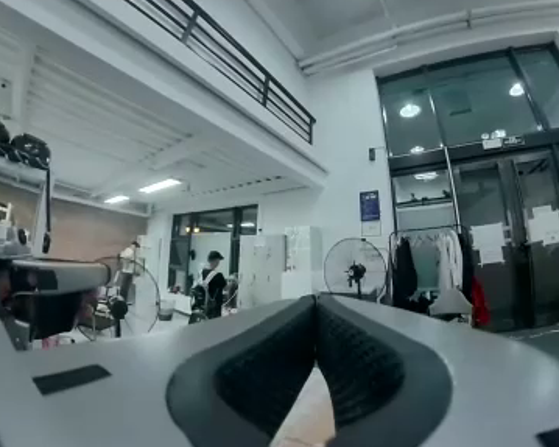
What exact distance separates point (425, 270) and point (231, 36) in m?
4.141

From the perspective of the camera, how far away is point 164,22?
181.5 cm

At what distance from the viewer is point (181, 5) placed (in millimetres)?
1936

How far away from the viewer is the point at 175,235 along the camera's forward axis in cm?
651.6

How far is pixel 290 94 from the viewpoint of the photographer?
341.7 cm

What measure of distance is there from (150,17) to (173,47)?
2.087ft

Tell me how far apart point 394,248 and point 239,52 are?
344.3cm

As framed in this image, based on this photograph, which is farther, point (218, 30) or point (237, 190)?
point (237, 190)

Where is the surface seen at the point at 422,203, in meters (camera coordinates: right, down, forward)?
(2.199, -0.259, 3.219)

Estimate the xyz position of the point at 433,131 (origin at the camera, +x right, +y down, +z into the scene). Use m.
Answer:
(2.570, -1.486, 3.212)

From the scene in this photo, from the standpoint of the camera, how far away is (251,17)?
2982mm

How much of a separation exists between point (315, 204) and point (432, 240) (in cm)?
191.7

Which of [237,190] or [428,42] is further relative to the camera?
[237,190]

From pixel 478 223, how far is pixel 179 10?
4698 mm

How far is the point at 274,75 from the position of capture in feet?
11.235

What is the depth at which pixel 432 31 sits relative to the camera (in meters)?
2.686

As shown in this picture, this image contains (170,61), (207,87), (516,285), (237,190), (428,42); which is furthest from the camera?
(237,190)

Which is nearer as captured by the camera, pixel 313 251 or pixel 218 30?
pixel 218 30

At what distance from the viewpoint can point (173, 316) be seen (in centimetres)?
529.1

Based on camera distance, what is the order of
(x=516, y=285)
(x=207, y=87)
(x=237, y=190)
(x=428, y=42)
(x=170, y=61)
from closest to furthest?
(x=170, y=61) < (x=207, y=87) < (x=516, y=285) < (x=428, y=42) < (x=237, y=190)

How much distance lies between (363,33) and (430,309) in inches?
198.40

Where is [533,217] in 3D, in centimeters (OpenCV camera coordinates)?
(353.0, 7.8, 221.9)

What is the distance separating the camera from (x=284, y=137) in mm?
2806
